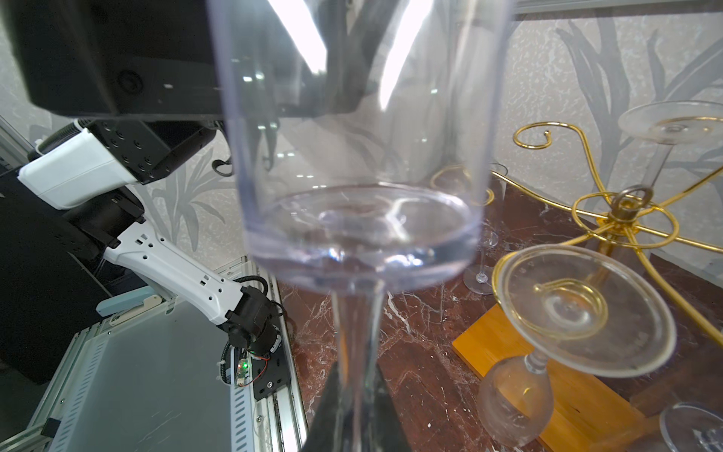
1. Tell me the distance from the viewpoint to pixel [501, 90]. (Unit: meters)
Approx. 0.688 m.
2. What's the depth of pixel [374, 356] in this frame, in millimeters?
Approx. 87 mm.
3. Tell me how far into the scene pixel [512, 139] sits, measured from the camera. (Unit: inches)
Approx. 28.3 in.
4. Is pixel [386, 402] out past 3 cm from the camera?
Yes.
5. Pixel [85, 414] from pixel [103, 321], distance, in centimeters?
Approx. 27.3 cm.
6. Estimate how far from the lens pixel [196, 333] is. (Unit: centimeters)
Approx. 62.4 cm.
